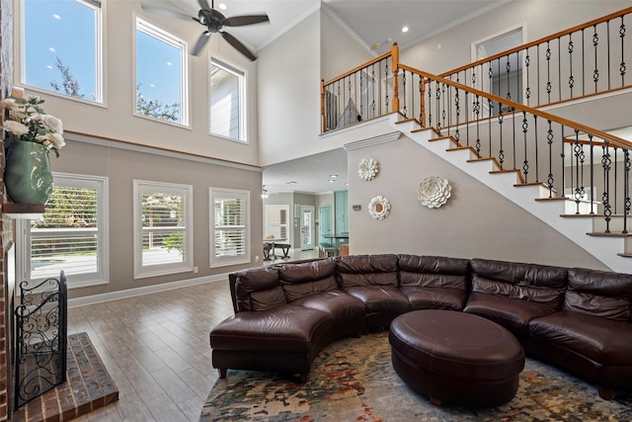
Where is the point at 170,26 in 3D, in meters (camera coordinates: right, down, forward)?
(-2.91, -3.68, 5.31)

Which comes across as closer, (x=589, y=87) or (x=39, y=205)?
(x=39, y=205)

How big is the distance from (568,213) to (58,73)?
735 centimetres

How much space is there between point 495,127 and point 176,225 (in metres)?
6.09

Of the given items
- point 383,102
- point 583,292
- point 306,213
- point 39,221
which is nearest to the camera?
point 583,292

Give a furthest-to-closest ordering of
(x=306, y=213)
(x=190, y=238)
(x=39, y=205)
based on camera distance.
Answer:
(x=306, y=213), (x=190, y=238), (x=39, y=205)

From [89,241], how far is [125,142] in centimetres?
174

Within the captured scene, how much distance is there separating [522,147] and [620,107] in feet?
3.49

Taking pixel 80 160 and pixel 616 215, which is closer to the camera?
pixel 616 215

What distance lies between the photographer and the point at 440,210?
4.02 m

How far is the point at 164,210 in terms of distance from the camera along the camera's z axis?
5.20m

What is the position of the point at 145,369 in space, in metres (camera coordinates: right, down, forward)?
(-1.55, 1.44, 2.43)

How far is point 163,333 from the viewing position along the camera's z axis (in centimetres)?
315

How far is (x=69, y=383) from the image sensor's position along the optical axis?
2.10m

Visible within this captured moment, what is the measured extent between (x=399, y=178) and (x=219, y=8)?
500 centimetres

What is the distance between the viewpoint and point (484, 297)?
3004 mm

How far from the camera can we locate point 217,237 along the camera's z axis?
6043 mm

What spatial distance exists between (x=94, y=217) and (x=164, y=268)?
56.9 inches

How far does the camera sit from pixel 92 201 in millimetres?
4324

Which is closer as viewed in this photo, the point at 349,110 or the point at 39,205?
the point at 39,205

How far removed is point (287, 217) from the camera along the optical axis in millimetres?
11656

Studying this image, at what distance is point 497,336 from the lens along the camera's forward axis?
2008 millimetres

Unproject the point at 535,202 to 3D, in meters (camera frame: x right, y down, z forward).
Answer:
(2.71, -0.11, 3.28)
